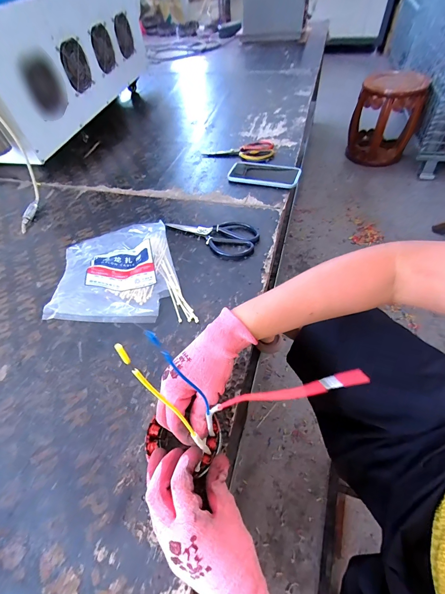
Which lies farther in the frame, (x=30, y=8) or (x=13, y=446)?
(x=30, y=8)

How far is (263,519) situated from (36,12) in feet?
4.580

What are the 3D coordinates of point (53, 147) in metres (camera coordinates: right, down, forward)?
(-0.461, -0.408, 0.758)

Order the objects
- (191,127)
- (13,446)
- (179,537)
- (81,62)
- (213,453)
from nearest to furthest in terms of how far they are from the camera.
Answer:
(179,537) → (213,453) → (13,446) → (81,62) → (191,127)

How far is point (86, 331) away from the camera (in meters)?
0.454

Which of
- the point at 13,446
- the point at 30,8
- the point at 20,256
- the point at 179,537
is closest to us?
the point at 179,537

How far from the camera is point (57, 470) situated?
1.098ft

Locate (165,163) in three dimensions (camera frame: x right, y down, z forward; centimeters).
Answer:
(-15.8, -37.2, 77.7)

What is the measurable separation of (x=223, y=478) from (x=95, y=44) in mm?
1194

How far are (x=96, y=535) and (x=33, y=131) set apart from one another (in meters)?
0.851

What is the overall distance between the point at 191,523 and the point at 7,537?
22.2 centimetres

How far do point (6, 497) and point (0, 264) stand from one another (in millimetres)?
446

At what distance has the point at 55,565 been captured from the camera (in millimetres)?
284

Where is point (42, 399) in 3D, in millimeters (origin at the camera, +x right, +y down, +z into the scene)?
(-254, 144, 393)

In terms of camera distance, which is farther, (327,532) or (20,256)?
(327,532)

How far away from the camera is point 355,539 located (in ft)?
2.268

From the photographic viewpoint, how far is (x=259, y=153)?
74.6cm

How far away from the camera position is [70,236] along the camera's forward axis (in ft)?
2.019

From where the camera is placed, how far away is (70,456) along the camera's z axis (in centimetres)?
34.2

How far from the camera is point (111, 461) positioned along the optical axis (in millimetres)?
340

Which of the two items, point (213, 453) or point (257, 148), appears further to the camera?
point (257, 148)

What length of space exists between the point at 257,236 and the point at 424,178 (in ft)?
4.691

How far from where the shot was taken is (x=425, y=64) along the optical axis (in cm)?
142.6
